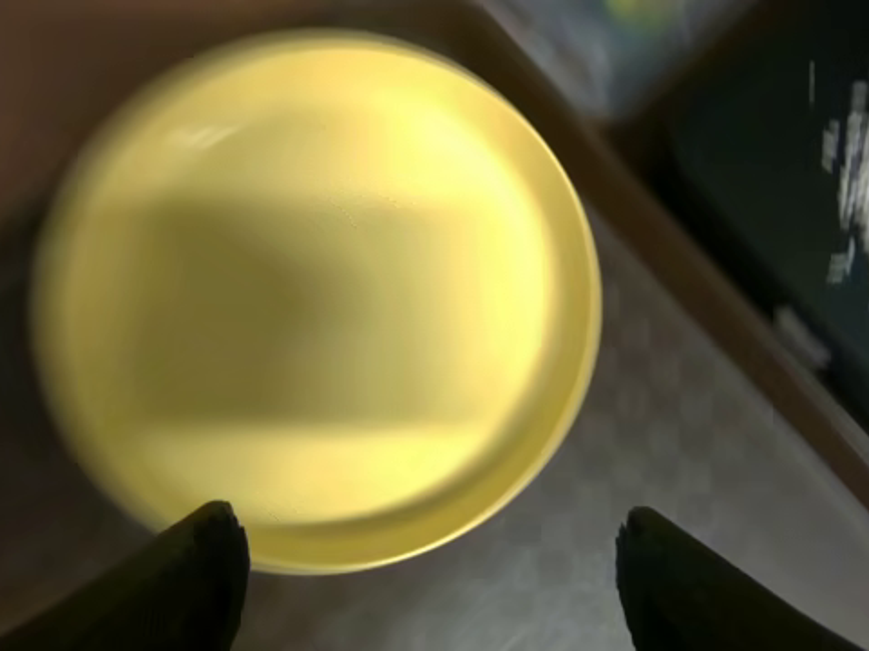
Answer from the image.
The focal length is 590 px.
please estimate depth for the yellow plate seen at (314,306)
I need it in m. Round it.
The camera is 0.22 m from the yellow plate.
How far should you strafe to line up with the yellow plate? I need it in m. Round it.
Estimate: 0.04 m to the left.
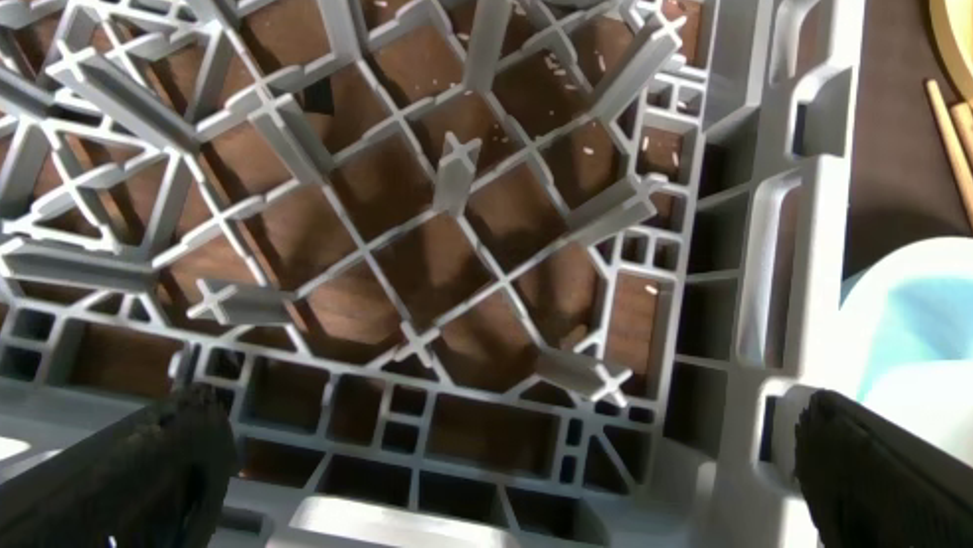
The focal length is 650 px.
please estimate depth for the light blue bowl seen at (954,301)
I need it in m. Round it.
The camera is 0.24 m from the light blue bowl.
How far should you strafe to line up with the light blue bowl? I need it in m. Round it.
Estimate: 0.17 m to the right.
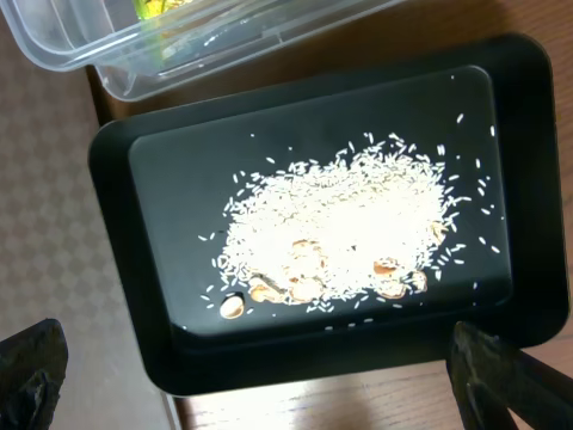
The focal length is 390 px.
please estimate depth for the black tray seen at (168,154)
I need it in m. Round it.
The camera is 0.27 m from the black tray.
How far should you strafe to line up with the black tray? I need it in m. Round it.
Estimate: 0.06 m to the left.
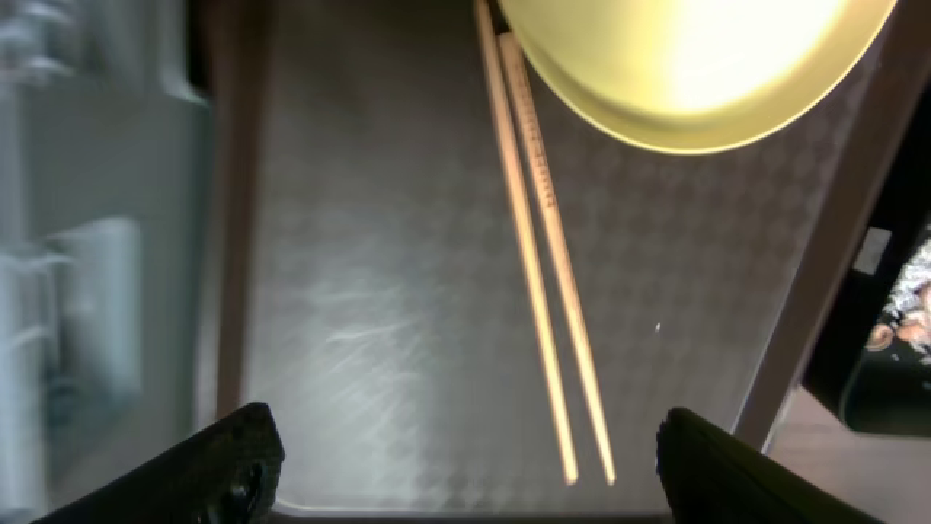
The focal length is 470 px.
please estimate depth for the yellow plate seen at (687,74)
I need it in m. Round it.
The camera is 0.21 m from the yellow plate.
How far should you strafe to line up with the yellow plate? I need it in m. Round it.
Estimate: 0.10 m to the right.
